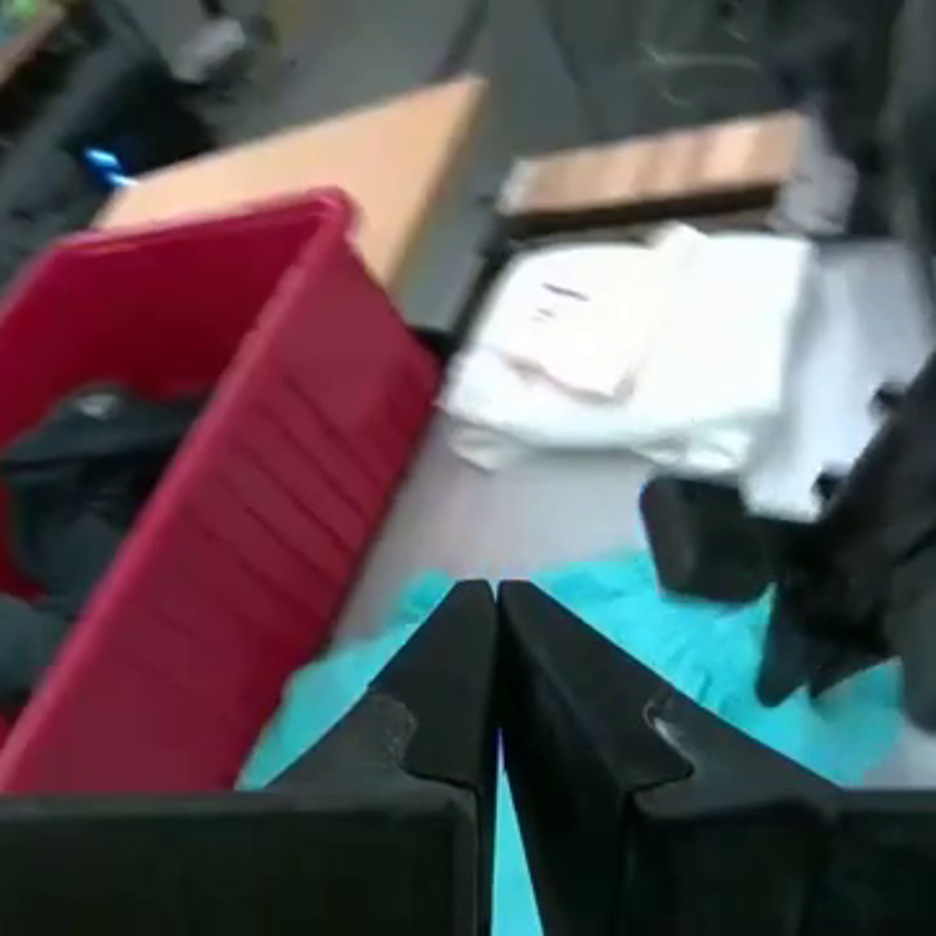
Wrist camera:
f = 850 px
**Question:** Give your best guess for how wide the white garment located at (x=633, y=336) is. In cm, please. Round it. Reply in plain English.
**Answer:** The white garment located at (x=633, y=336) measures 25 centimetres across.

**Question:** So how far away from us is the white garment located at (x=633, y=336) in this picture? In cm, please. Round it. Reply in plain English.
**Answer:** Measured from the camera, the white garment located at (x=633, y=336) is 65 centimetres away.

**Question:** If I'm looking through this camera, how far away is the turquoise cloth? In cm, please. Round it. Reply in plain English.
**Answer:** Along the camera's viewing axis, the turquoise cloth is 50 centimetres out.

